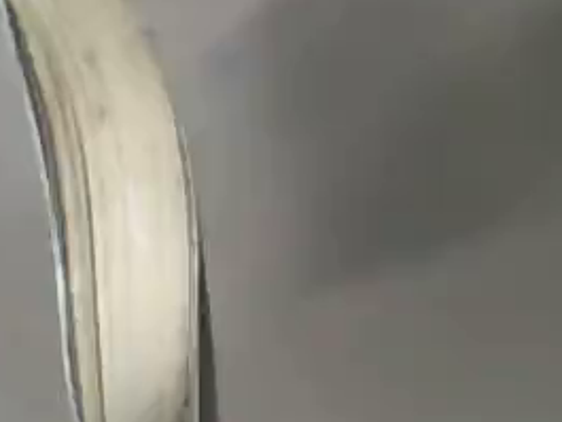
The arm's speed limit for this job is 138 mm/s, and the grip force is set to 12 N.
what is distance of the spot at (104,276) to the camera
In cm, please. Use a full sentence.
The spot at (104,276) sits 11.9 centimeters from the camera.
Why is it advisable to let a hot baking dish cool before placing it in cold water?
A sudden change in temperature may cause the dish to crack or warp.
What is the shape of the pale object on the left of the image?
A curved, arching band
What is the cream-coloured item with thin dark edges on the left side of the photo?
It cannot be identified with certainty, but it appears as a smooth, pale band with thin dark and shiny edges.
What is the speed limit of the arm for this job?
The arm's speed limit for this job is 138 mm/s.
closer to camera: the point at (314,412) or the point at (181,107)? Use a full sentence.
Out of the point at (314,412) and the point at (181,107), closest to the camera is the point at (181,107).
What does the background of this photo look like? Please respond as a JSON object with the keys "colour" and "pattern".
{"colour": "grey", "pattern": "plain with soft shadows"}
